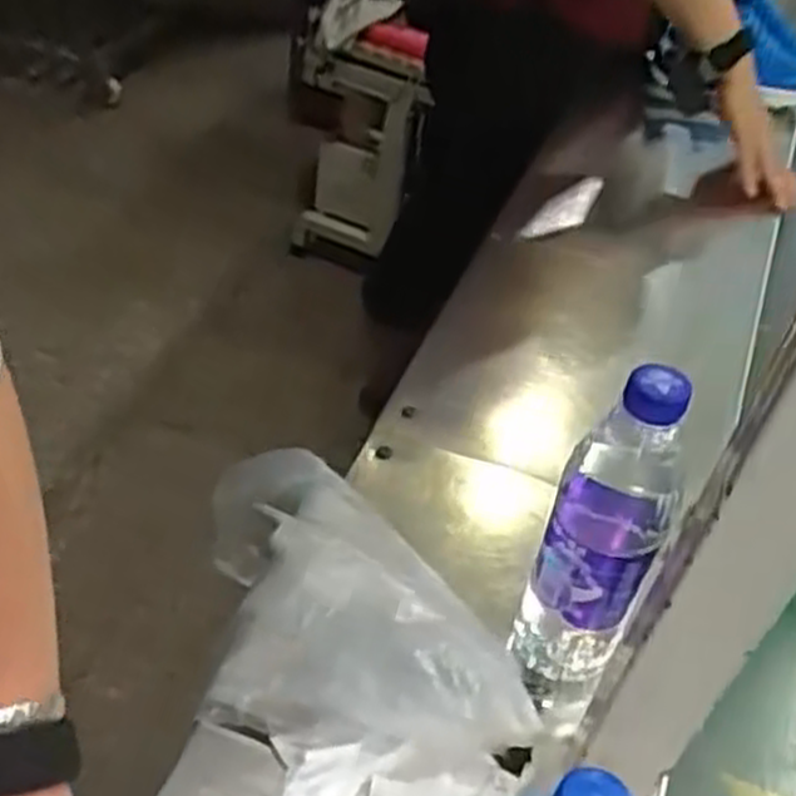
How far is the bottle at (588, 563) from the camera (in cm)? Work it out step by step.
Opposite edges: (663, 365), (546, 721)
True span ≈ 20.8 cm
Span in the image = √((663 − 546)² + (721 − 365)²) = 375 px
Focal length ≈ 1000 px
Distance = focal length × true span / span in the image = 1000 × 20.8 / 375 = 55.5 cm
